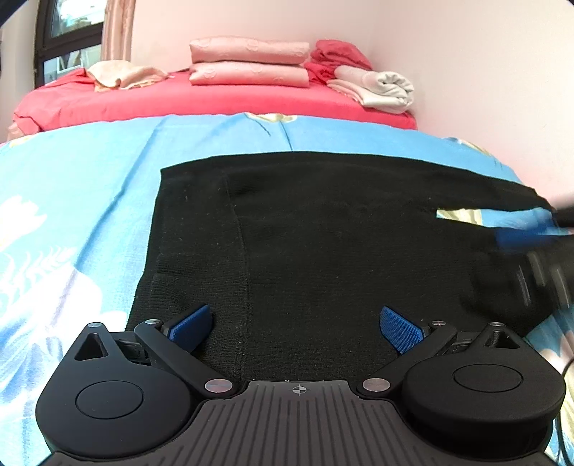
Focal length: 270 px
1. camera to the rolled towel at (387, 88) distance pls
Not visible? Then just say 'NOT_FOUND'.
90.2cm.
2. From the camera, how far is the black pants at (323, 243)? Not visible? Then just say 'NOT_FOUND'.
20.3cm.
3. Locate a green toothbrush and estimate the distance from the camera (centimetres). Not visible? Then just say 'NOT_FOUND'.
NOT_FOUND
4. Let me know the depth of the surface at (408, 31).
97.5cm.
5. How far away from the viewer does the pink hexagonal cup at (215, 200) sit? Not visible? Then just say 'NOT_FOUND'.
NOT_FOUND
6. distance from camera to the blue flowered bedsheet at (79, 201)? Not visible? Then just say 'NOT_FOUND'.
23.5cm.
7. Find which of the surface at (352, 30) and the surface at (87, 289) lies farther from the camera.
The surface at (352, 30).
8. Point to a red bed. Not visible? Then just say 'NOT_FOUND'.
(215, 100)
